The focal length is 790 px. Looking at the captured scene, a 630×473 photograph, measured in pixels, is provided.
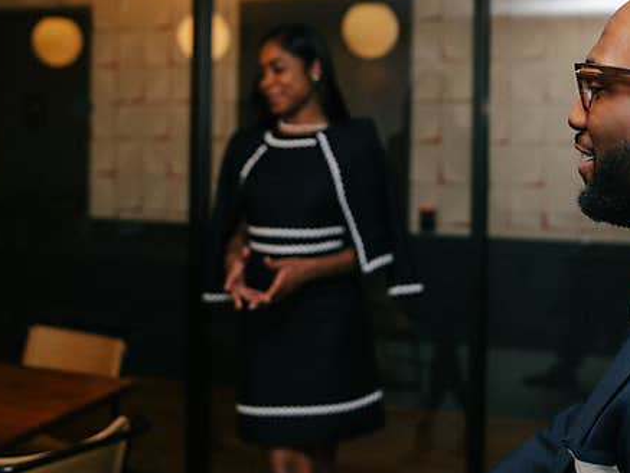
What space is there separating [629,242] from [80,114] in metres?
2.42

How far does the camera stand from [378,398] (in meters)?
2.59

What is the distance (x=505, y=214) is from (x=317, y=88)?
3.07ft

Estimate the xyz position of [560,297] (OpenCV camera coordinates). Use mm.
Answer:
(932, 231, 2967)

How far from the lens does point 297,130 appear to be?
254 centimetres

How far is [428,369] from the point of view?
10.4ft

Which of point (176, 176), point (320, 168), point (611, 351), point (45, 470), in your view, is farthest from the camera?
point (176, 176)

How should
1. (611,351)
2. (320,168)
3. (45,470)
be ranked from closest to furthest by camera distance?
1. (45,470)
2. (320,168)
3. (611,351)

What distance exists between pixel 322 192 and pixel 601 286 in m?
1.18

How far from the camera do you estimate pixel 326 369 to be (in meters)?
2.47

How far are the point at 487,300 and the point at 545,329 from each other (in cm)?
24

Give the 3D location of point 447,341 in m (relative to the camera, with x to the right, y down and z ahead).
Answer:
(0.53, 0.41, 3.12)

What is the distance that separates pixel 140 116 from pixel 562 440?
2.74 m

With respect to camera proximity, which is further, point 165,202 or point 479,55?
point 165,202

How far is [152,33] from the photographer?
11.3 feet

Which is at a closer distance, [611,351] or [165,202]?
[611,351]

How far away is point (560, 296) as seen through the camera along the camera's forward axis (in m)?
2.96

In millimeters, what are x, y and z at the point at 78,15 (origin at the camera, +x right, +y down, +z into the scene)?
(-1060, -998, 3561)

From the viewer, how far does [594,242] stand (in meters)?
2.88

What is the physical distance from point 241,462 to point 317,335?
1.25m

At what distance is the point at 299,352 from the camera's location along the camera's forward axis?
8.12 ft

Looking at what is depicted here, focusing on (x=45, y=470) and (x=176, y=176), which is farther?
(x=176, y=176)

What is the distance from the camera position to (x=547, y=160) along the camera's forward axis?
2.91 m
